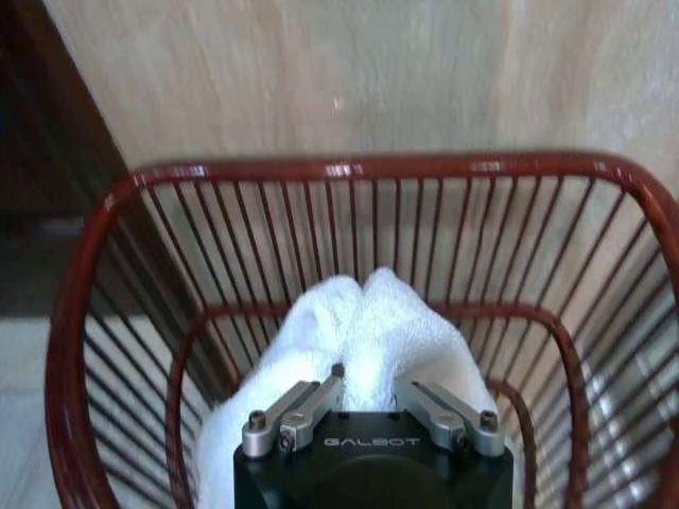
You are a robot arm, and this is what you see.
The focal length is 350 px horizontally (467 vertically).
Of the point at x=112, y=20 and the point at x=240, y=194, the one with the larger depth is the point at x=240, y=194.
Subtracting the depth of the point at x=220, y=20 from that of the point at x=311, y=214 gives 109 millimeters.
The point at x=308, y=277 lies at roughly 392 millimeters from the camera.
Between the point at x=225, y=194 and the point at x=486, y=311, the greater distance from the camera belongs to the point at x=486, y=311.
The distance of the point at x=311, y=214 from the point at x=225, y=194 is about 83 millimeters.
